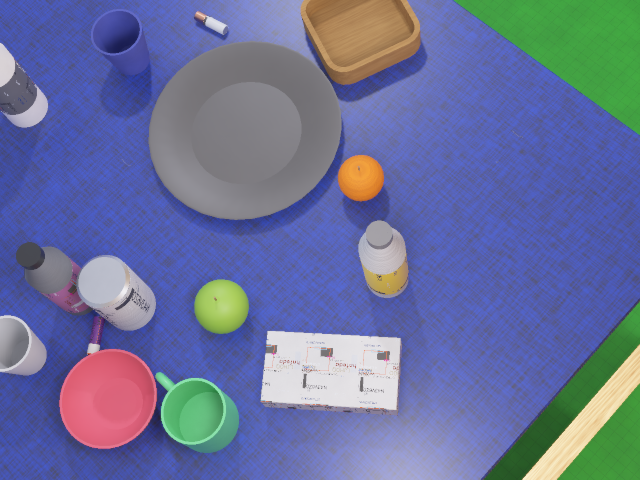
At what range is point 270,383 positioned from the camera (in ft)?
3.969

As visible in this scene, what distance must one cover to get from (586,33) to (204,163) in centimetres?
113.5

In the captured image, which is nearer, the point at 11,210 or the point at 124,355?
the point at 124,355

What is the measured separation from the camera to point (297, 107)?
1.366m

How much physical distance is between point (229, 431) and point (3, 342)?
1.051 ft

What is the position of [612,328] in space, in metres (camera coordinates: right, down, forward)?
(0.357, 0.108, 1.223)

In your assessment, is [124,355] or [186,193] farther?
[186,193]

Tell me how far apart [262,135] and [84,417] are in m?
0.436

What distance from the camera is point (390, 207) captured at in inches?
51.50

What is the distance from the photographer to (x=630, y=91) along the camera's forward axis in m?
2.100

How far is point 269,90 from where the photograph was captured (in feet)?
4.528

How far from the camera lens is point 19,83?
1.327 metres

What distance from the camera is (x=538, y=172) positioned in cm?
130.0

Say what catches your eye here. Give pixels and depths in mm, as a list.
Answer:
- bottle [384,260]: 1145 mm
- battery [211,22]: 1415 mm

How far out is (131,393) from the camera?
1.264 m

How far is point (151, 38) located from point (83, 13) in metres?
0.115

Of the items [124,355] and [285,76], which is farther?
[285,76]

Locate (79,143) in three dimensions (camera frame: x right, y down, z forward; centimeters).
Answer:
(-33.4, -13.4, 139.3)
